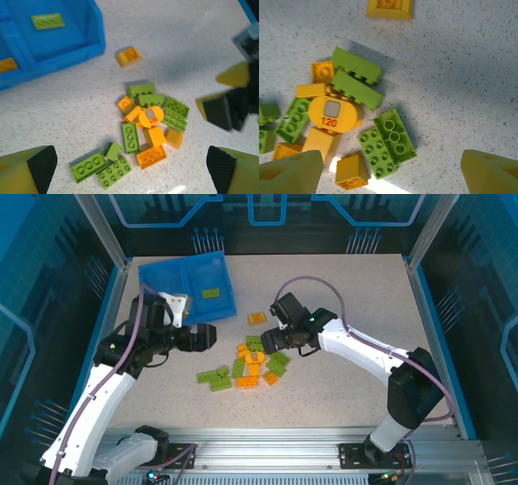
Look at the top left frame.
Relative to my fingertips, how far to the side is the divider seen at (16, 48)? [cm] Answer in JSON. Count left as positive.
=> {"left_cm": 18.1}
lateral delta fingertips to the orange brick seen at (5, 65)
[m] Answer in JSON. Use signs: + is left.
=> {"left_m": 0.240}
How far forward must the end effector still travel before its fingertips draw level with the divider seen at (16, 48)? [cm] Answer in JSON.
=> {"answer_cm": 18.0}
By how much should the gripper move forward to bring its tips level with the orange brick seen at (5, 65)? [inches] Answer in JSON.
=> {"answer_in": 8.6}
